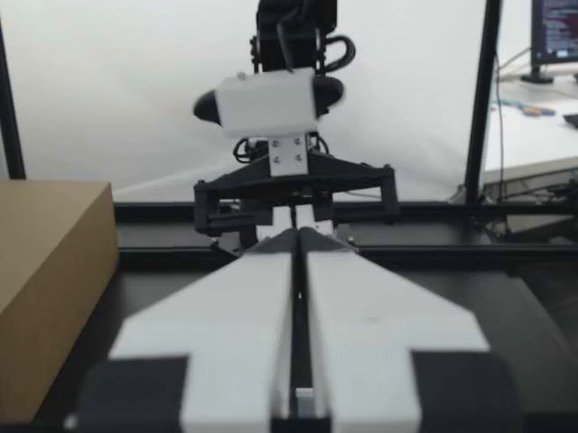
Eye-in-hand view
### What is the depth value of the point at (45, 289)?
21.4 inches

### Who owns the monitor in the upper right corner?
The photo can't tell us who owns it.

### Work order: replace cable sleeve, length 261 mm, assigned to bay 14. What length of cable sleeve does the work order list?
261 mm

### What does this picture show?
It shows a close view of a gripper's white and black fingers over a dark surface, with another robotic gripper facing it, a brown cardboard-like object on the left, and a white desk with part of a monitor in the background.

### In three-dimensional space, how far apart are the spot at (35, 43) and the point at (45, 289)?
18.9 inches

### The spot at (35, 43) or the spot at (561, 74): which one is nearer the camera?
the spot at (35, 43)

